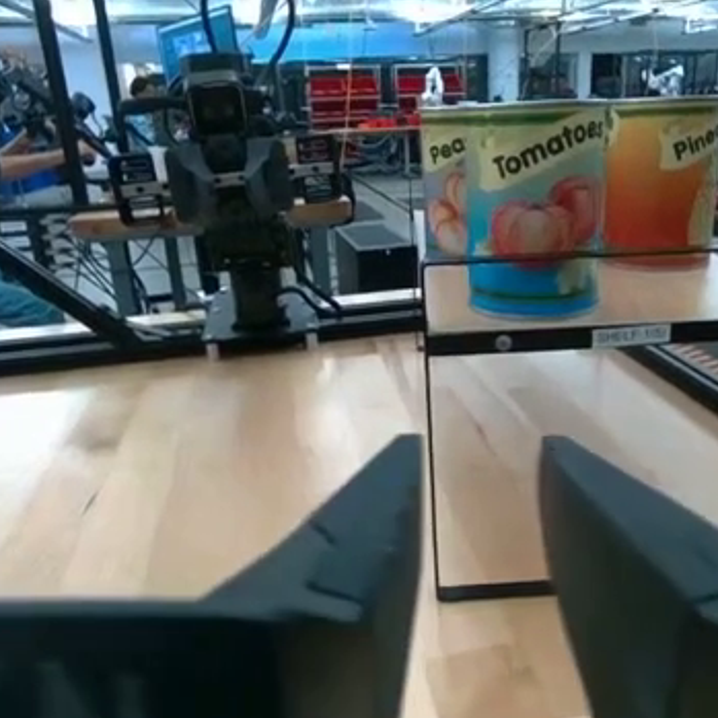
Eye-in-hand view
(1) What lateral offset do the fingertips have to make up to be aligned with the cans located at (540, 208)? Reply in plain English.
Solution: To be in line with the cans located at (540, 208), the fingertips should slide 1.6 inches right.
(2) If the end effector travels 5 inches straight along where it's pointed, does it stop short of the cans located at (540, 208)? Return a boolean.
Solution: true
